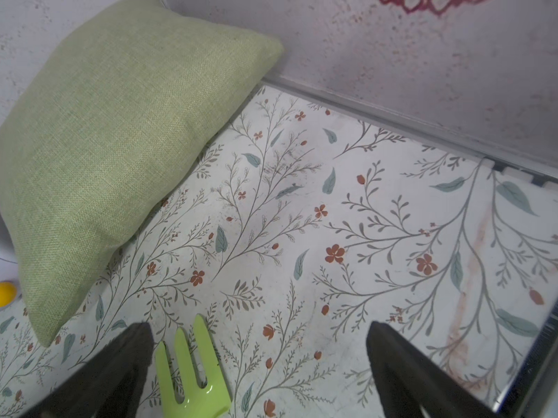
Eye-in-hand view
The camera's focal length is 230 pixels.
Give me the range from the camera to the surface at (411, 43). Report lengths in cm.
That's 25.5 centimetres.
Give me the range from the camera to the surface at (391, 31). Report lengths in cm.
That's 25.8 centimetres.
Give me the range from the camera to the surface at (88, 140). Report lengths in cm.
That's 23.1 centimetres.
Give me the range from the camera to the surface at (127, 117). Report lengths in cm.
That's 23.9 centimetres.
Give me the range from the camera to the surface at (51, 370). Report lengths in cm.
That's 29.0 centimetres.
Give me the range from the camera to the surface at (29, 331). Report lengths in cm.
That's 32.7 centimetres.
